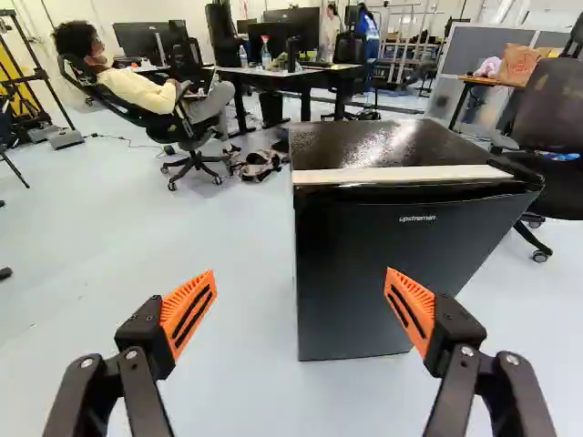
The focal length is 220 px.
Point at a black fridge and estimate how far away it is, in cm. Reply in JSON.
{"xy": [405, 196], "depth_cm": 39.4}
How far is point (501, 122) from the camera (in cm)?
265.5
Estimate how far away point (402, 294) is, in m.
0.151
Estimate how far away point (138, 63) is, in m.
2.439
